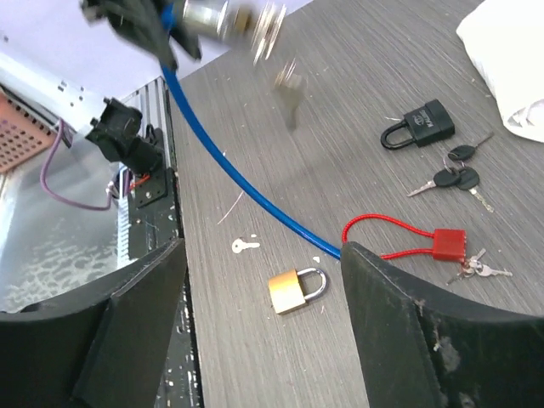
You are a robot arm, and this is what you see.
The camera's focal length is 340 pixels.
The length of the brass padlock at pixel (x=287, y=295) is about 7.1 centimetres.
Measured across, the brass padlock at pixel (x=287, y=295) comes to 4.4 centimetres.
In camera coordinates, the black padlock at pixel (x=429, y=123) has a depth of 43.5 centimetres.
The estimated distance from the black padlock at pixel (x=429, y=123) to the brass padlock at pixel (x=287, y=295) is 28.9 centimetres.
